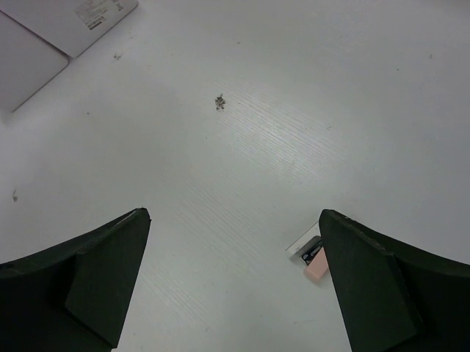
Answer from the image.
> Along the viewing direction, how far away is the pink eraser at x=317, y=268? In cm, please. No need to be exact.
28
> How far do I shift left or right to line up with the pink eraser at x=317, y=268? In cm, please. No need to be exact. Use signs: + is right.
8
